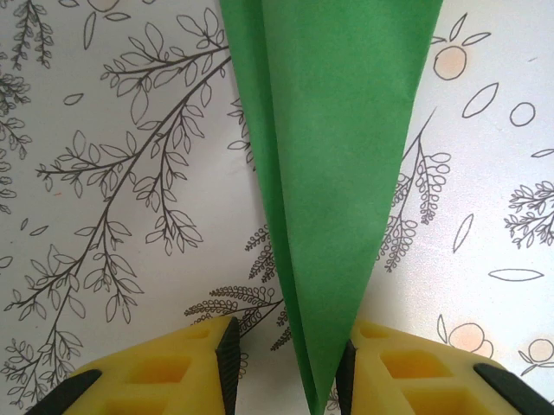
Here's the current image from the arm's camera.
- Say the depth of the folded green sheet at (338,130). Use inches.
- ~3.2 in
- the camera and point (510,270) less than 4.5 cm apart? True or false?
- False
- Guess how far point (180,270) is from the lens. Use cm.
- ~9.3 cm
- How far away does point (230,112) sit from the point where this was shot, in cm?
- ~8.8 cm
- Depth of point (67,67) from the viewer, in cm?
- ~8.8 cm
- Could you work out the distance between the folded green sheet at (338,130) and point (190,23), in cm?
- ~4.7 cm
